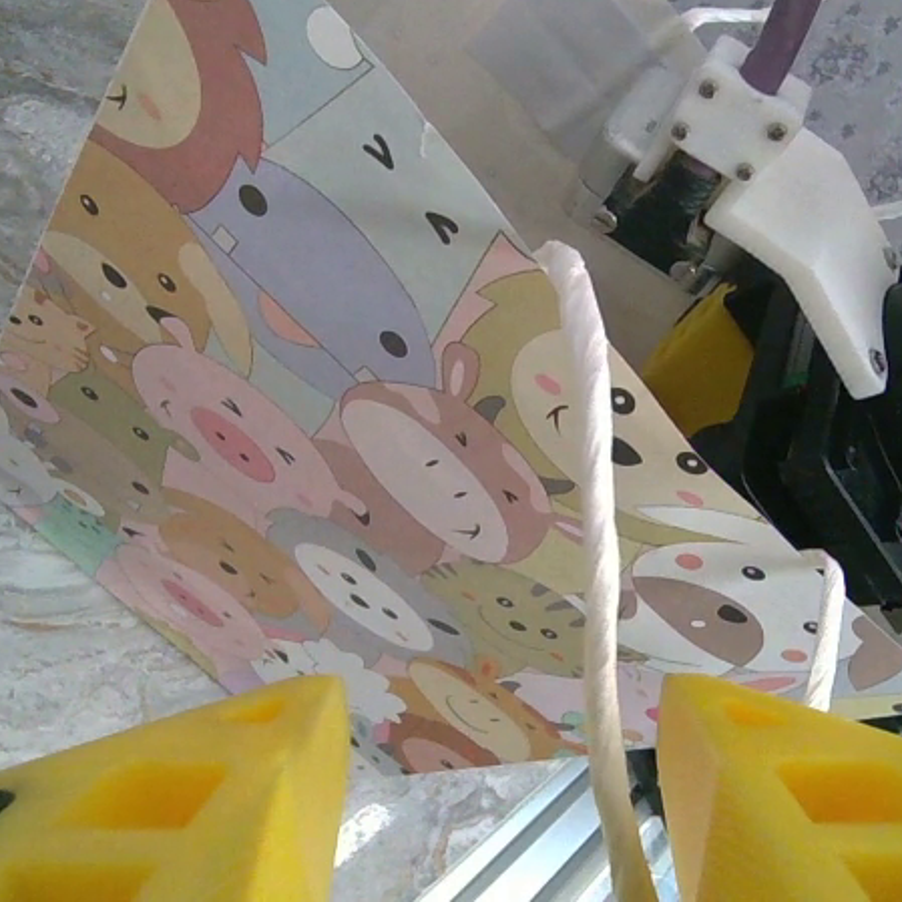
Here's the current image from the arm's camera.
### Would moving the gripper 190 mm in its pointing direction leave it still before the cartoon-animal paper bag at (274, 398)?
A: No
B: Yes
A

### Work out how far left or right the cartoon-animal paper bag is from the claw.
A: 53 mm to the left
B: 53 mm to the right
A

